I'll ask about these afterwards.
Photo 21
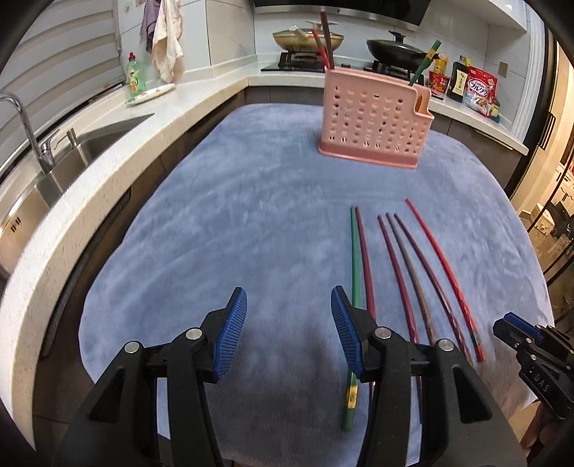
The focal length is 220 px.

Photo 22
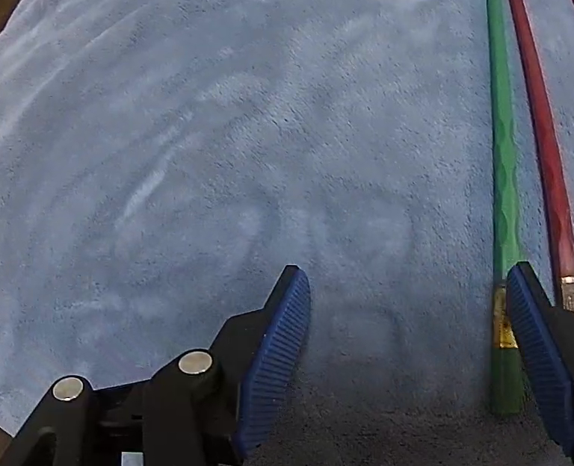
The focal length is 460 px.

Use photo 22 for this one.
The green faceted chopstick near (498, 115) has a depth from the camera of 0.146 metres.
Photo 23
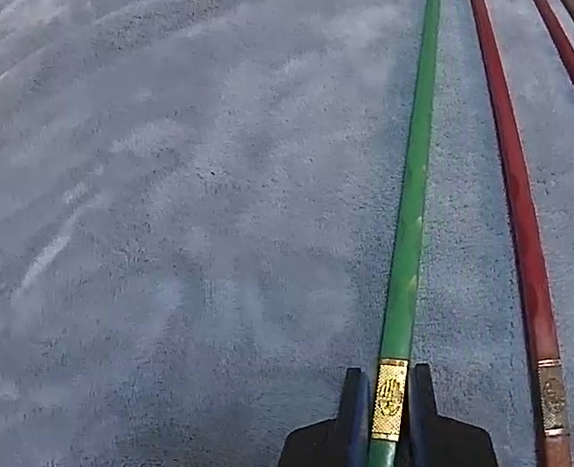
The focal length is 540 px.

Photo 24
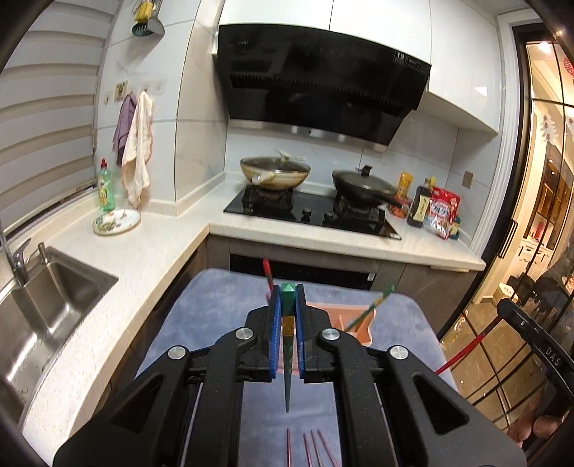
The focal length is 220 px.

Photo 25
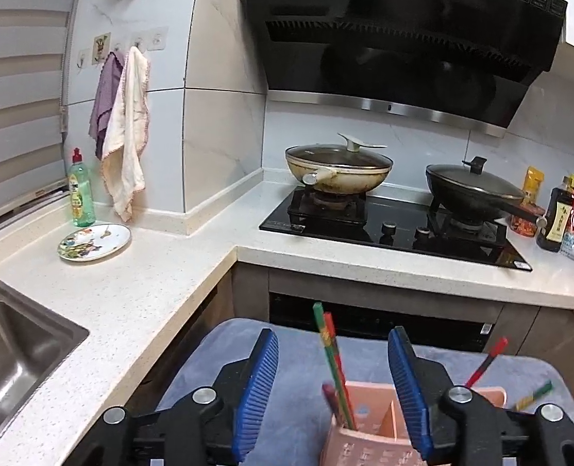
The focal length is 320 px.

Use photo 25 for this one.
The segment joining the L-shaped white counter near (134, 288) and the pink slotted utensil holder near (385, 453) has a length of 0.509 metres.
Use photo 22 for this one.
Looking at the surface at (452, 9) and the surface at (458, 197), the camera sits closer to the surface at (458, 197).
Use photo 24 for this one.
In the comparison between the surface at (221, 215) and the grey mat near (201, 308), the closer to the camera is the grey mat near (201, 308).
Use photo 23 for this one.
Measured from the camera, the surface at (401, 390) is 0.124 metres away.
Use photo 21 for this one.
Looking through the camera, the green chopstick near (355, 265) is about 0.214 metres away.
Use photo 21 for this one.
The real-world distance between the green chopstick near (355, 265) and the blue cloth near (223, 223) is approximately 0.153 metres.
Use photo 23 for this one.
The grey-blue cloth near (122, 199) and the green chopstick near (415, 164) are 0.091 metres apart.
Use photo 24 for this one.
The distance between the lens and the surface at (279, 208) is 0.957 metres.
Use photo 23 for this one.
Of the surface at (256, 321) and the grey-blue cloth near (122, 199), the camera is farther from the grey-blue cloth near (122, 199).
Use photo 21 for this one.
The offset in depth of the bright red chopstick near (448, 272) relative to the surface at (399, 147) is -0.110 metres.
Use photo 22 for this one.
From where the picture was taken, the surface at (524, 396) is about 0.114 metres away.
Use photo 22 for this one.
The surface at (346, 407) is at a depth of 0.125 metres.
